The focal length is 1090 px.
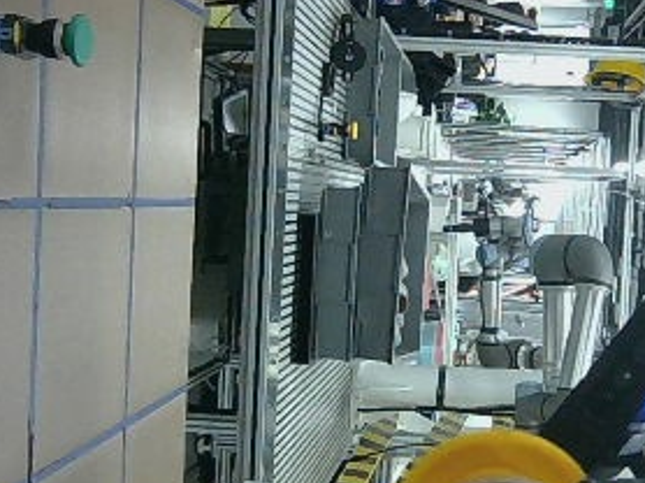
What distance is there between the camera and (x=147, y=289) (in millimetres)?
1240

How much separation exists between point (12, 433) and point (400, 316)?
1.49 meters

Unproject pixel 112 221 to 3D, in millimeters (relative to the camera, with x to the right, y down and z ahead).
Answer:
(-208, -20, 1119)

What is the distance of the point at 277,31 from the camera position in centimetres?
208.1

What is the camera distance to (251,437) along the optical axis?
203.6cm

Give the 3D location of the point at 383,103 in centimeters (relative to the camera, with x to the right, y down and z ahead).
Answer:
(16.1, -35.9, 282.7)

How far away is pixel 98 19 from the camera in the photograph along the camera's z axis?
3.462 ft

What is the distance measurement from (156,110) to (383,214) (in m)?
1.12

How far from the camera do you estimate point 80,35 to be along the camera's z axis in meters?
0.83

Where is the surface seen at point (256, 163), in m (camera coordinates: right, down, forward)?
(-0.122, -0.146, 2.074)

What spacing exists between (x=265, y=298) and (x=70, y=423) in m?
1.02

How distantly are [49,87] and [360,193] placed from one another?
1399 millimetres

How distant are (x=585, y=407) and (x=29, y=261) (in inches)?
26.25

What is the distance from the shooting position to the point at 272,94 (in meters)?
2.08

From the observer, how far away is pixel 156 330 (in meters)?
1.28

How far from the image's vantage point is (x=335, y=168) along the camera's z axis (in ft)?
8.39

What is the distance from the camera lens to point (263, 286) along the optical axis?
2045mm
